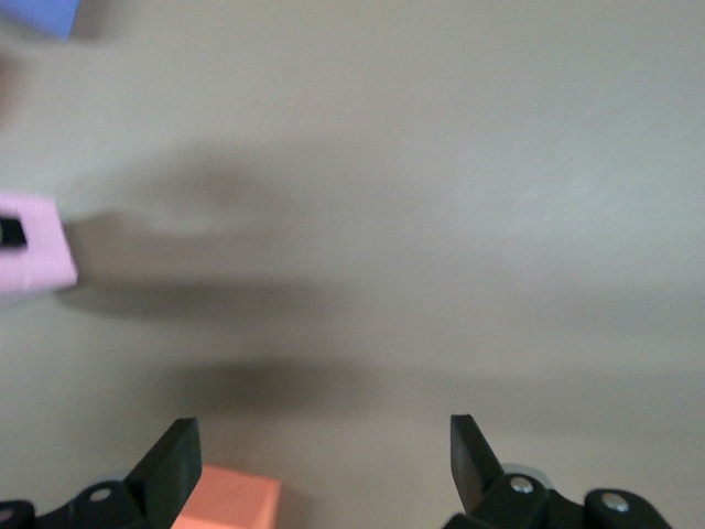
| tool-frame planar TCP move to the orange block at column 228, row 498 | Left 3.0 in and down 4.5 in |
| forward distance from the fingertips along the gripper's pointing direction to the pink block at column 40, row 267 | 4.8 in |
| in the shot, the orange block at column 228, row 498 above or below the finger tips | Below |
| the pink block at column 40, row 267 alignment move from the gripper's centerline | Left 7.7 in and up 1.8 in |
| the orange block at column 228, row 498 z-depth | 11.4 in |
